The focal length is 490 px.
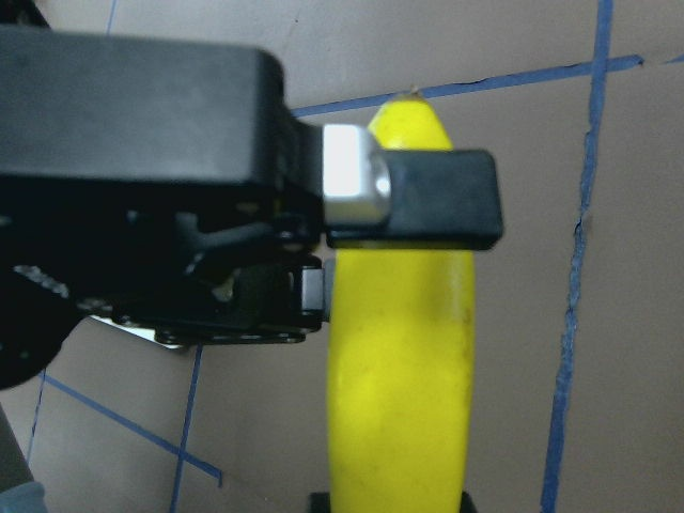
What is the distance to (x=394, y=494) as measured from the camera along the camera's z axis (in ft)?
0.394

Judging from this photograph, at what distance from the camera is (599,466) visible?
314 millimetres

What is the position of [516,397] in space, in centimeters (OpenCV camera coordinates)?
(12.3, 10.1, 35.1)

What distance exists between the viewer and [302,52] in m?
0.542

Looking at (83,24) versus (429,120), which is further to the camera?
(83,24)

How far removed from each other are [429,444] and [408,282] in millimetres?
40

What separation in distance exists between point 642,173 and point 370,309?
0.920 feet

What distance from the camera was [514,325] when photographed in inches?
14.14

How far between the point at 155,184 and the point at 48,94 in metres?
0.024

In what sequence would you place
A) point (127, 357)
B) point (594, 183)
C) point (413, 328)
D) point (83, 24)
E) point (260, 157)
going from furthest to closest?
point (83, 24) > point (127, 357) > point (594, 183) > point (413, 328) > point (260, 157)

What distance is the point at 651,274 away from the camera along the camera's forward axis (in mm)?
312

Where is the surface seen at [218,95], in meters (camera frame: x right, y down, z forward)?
(-0.022, -0.027, 0.085)

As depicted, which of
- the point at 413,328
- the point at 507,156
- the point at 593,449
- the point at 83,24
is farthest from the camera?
the point at 83,24

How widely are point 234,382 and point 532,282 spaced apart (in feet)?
1.079

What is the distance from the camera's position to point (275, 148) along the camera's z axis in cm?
8.5

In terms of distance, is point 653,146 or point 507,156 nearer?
point 653,146

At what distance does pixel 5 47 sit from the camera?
8.2 cm

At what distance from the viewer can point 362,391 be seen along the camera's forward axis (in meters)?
0.124

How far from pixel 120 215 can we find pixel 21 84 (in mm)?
27

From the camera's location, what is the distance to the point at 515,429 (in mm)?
348

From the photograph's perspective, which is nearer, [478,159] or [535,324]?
[478,159]

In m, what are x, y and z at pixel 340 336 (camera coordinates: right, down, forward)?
(-0.001, 0.022, 0.132)

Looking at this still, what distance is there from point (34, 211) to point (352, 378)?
79 millimetres
